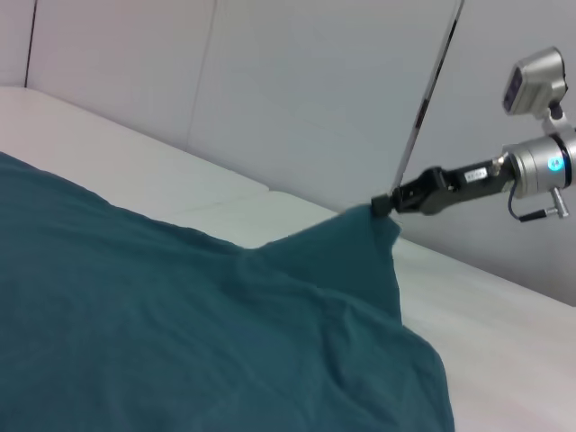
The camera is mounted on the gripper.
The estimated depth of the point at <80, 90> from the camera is 106.5 centimeters.
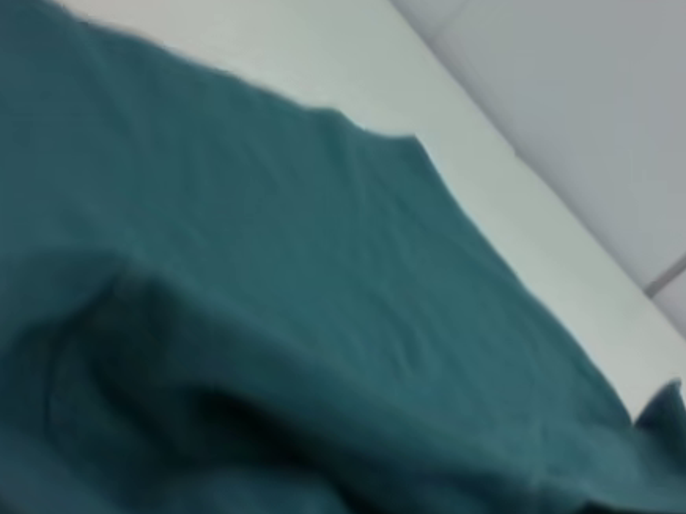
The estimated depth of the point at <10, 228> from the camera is 32.2 centimeters.
